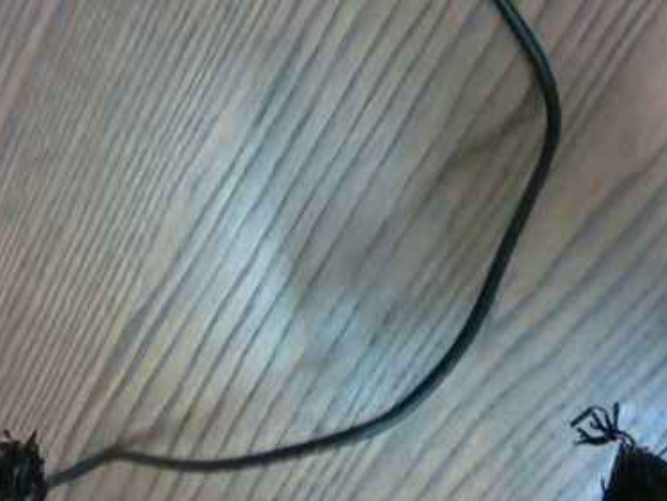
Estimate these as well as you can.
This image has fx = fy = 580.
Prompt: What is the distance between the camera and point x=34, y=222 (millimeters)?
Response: 240mm.

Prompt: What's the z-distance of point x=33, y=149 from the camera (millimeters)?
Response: 235mm.

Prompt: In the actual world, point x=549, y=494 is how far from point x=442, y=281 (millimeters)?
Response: 97mm.

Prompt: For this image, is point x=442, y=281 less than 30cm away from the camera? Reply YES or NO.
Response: YES.

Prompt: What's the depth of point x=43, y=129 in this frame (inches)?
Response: 9.2in.

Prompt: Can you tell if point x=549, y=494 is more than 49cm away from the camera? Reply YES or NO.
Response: NO.

